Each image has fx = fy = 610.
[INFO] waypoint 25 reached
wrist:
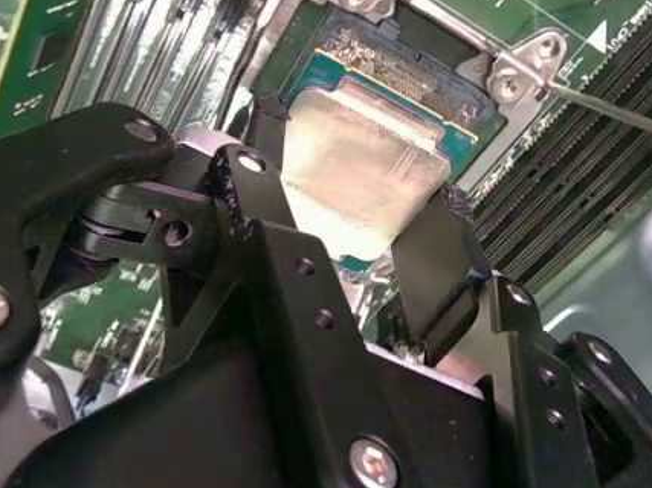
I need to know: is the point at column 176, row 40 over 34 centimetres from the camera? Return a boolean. False
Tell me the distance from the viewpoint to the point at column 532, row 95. Roughly 16.0 centimetres.
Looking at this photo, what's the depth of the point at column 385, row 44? Roughly 14.9 centimetres.
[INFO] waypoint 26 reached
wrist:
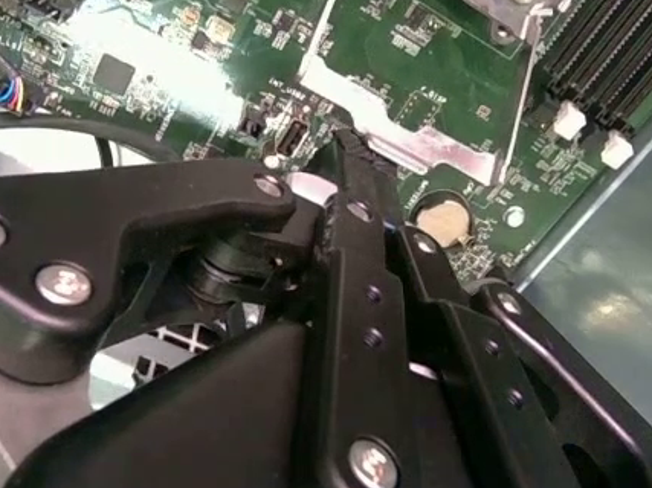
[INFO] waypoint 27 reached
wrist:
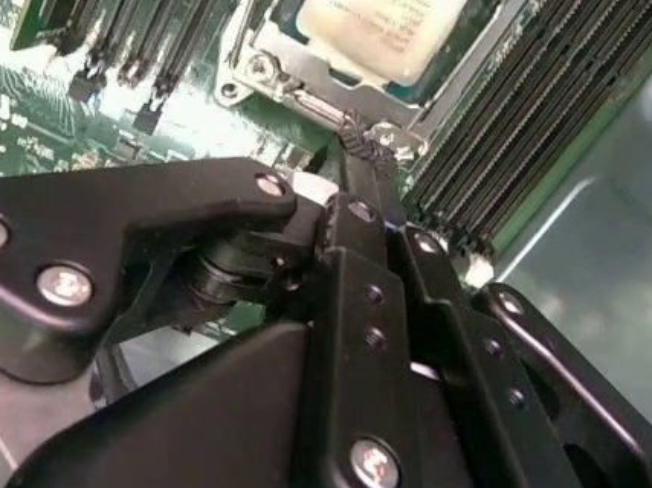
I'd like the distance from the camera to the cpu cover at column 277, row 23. Roughly 17.7 centimetres.
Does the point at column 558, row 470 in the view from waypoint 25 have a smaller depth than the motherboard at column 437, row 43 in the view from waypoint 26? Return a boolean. True
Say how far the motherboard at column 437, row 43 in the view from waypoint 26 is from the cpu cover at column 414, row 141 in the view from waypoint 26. Roughly 3.4 centimetres.
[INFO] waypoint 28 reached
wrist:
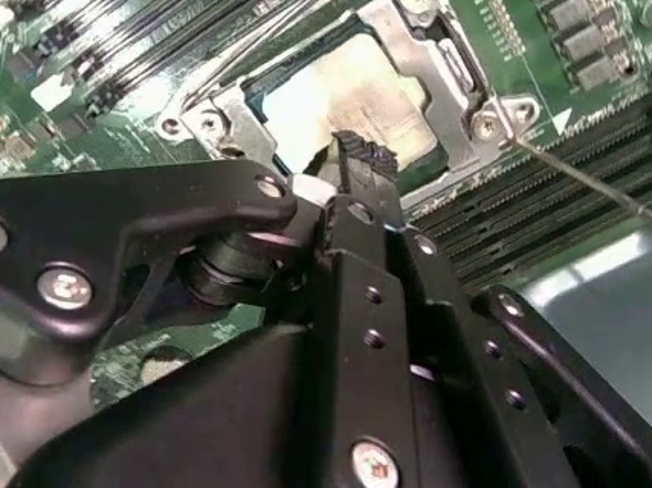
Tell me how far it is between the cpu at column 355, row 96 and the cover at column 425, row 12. Roughly 3.0 centimetres.
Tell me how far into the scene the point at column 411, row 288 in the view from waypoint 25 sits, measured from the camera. Roughly 14.3 centimetres.
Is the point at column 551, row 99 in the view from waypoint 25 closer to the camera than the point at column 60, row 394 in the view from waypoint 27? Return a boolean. False
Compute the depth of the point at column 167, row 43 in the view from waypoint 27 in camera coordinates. Roughly 18.1 centimetres.
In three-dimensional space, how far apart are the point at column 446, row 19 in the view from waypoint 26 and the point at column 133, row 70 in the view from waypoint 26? Roughly 9.9 centimetres.
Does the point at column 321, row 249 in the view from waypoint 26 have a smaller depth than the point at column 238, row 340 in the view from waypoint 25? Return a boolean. False
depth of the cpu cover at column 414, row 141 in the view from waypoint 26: Roughly 20.6 centimetres.
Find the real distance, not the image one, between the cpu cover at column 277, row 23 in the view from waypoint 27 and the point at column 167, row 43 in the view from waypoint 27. Roughly 3.5 centimetres.
